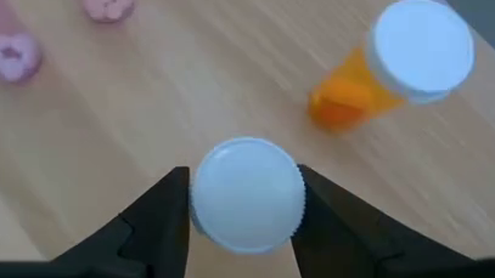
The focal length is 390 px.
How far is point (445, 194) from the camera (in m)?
0.154
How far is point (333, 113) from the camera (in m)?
0.144
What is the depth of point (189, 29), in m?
0.163
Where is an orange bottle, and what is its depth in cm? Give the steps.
Position in the image: (246, 194)
Edge pixels: (248, 136), (248, 253)
Size in the image = 253 − 136 = 117 px
Physical size ≈ 2.6 cm
Depth = focal length × physical size / size in the image = 390 × 2.6 / 117 = 8.7 cm
